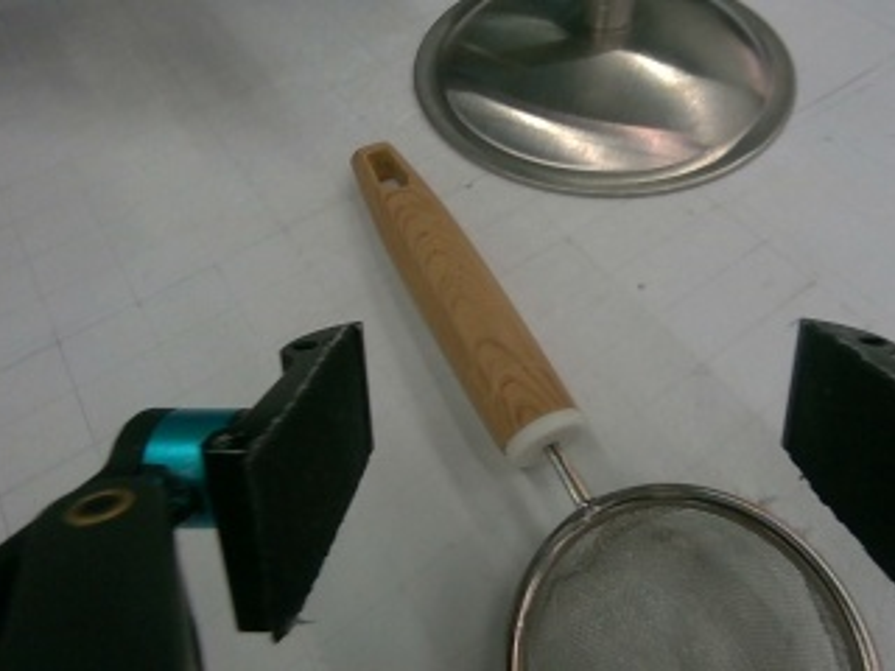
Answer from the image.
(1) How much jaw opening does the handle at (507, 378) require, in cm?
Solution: 2.1 cm
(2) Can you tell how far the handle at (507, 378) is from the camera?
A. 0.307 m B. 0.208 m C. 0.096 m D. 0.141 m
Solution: D
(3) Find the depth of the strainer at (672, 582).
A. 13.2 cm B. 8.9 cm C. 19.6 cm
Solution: A
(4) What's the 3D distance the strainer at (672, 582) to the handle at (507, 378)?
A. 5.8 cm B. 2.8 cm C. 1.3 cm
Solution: A
